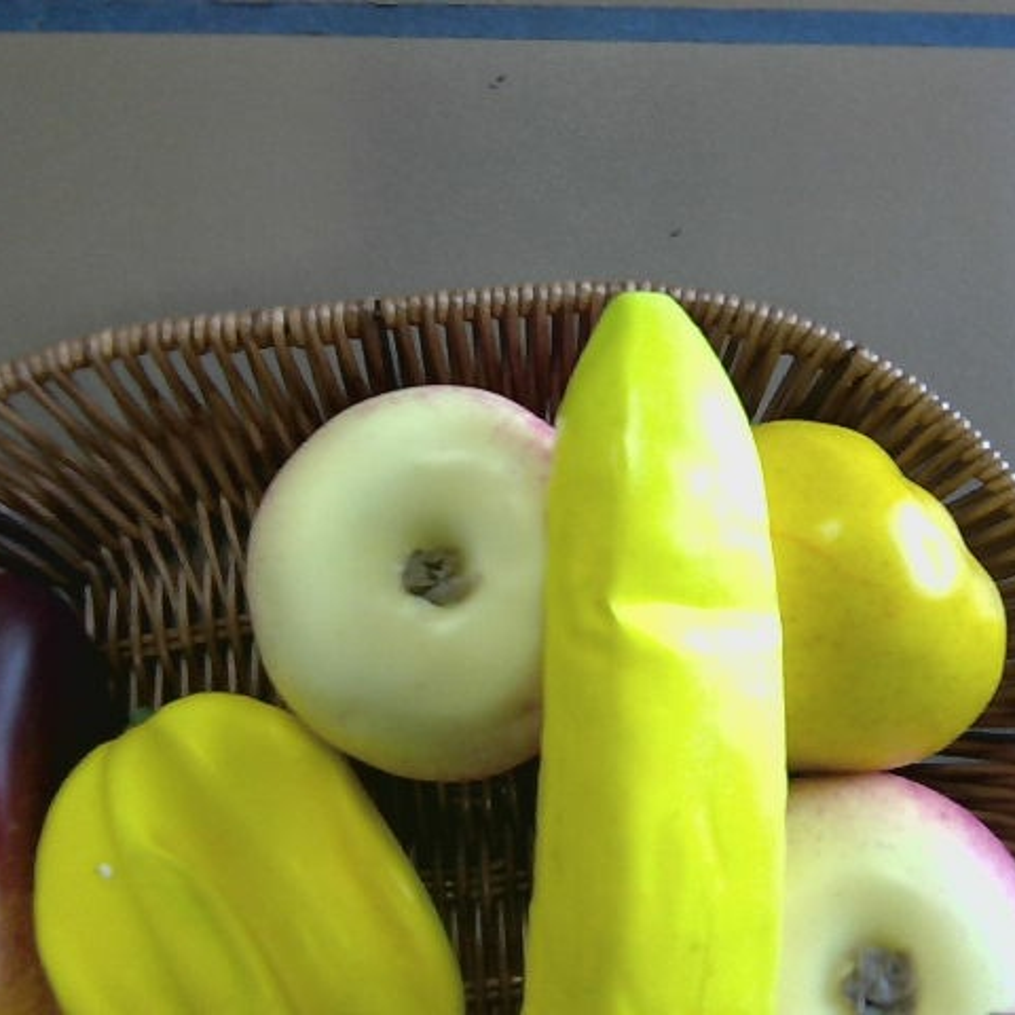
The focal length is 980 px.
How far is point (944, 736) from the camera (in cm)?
19.1
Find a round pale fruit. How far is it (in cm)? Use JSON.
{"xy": [398, 533], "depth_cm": 17.6}
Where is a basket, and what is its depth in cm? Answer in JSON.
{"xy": [102, 466], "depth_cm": 23.4}
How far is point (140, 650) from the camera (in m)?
0.237
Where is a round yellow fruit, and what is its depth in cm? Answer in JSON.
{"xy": [891, 612], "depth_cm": 17.8}
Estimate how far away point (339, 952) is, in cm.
17.2
